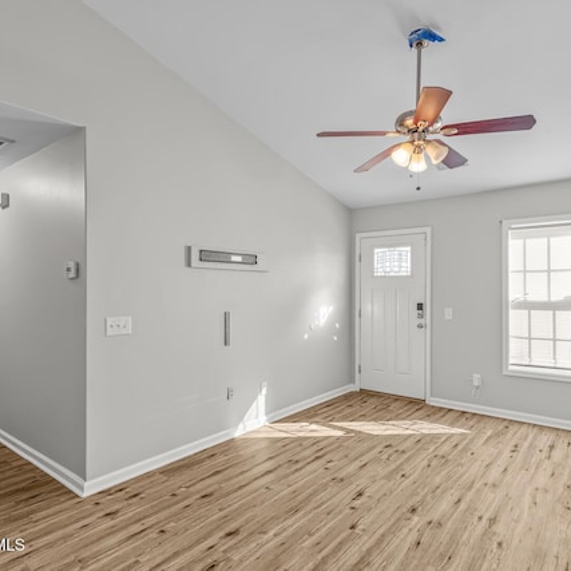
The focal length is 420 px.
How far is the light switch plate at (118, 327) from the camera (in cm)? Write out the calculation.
Edge pixels: (105, 326), (131, 326)
Physical span ≈ 18.9 cm
Span in pixels = 131 - 105 = 26 px
Depth = focal length * physical span / span in pixels = 420 * 18.9 / 26 = 305.3 cm
